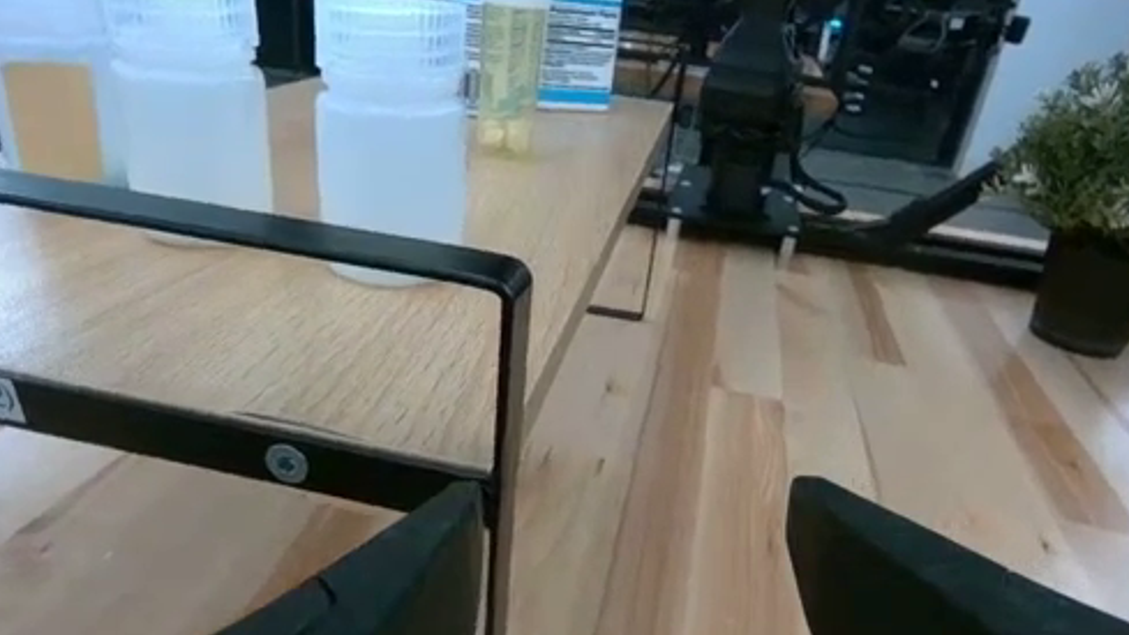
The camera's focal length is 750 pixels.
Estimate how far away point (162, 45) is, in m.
0.161
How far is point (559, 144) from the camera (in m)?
0.324
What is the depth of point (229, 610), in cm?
27.3
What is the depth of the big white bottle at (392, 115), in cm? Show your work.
True size ≈ 3.2 cm
Endpoints: (317, 115), (465, 115)
Size in the image = 465 - 317 = 148 px
Distance = focal length × true size / size in the image = 750 × 3.2 / 148 = 16.2 cm
